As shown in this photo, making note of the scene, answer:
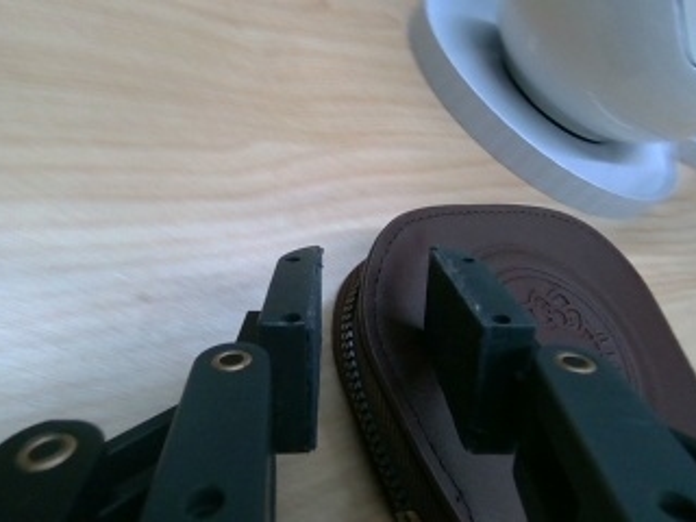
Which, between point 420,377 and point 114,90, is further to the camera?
point 114,90

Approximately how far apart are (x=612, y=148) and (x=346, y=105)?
0.151m

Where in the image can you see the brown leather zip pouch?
(590, 279)

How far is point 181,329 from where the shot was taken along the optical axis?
0.357 feet

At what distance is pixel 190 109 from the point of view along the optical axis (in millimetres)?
146

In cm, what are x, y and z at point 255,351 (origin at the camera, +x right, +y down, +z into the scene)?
(-1.3, 1.3, 6.8)

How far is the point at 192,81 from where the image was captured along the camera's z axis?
0.503 ft

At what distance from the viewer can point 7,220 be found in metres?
0.103

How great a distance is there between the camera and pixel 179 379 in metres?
0.103

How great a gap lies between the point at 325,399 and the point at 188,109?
0.329ft

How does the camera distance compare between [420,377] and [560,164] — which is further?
[560,164]

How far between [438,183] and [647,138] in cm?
11.0

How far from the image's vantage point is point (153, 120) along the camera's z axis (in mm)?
137

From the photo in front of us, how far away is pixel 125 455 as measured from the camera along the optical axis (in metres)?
0.058

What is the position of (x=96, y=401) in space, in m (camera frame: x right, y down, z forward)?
(-0.051, 0.028, 0.093)

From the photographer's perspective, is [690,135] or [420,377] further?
[690,135]

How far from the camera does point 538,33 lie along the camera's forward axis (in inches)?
7.79

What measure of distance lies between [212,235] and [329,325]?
0.136 feet
